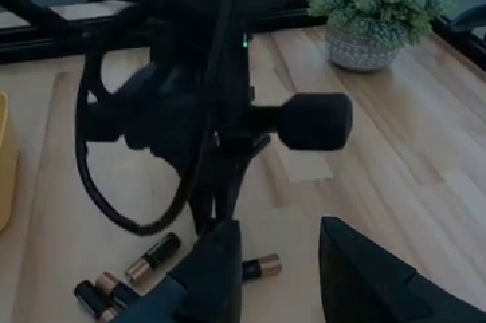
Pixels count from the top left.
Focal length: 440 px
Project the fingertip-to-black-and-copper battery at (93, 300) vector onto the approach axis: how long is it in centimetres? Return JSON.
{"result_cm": 15.3}
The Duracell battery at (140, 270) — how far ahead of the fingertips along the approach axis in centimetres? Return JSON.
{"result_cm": 18.3}
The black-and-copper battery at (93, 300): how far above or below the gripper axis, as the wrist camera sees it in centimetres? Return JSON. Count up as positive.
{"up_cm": -13.8}
